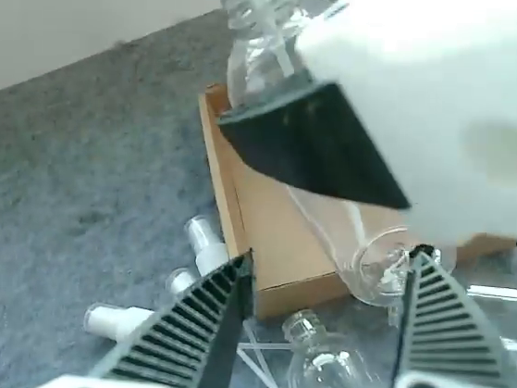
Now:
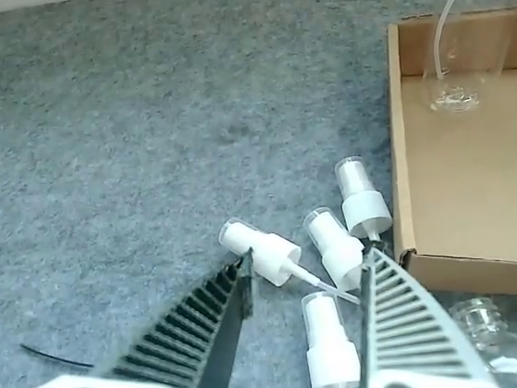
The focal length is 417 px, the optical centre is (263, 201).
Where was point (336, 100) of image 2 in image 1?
[171, 167]
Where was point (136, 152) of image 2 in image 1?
out of view
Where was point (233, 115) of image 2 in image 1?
[82, 204]
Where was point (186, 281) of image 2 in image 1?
hidden
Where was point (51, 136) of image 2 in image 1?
out of view
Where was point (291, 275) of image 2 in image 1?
hidden
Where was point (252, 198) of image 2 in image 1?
[112, 279]
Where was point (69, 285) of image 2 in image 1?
out of view
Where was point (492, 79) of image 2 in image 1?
hidden
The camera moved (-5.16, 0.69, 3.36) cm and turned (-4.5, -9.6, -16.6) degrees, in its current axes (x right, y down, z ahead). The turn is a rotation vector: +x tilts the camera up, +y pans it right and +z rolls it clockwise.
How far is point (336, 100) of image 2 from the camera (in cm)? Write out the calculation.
Same point in image 1: (171, 167)
Lens distortion: small
Corrected for the turn = (171, 167) rotated by (4.5, 9.6, 16.6) degrees = (259, 120)
Disparity in x = 259 - 336 = -77 px
Pixels from centre = 259 - 263 = -4 px
Depth = (focal length * move right - pixels from centre * move ahead) / disparity = (417 * (-5.16) - (-4) * 3.36) / (-77) = (-2151.72 - (-13.44)) / (-77) = -2138.28 / (-77) = 27.8 cm
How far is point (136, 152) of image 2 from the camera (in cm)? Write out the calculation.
Same point in image 1: out of view, so can't triangulate
Estimated depth ≈ 29.2 cm
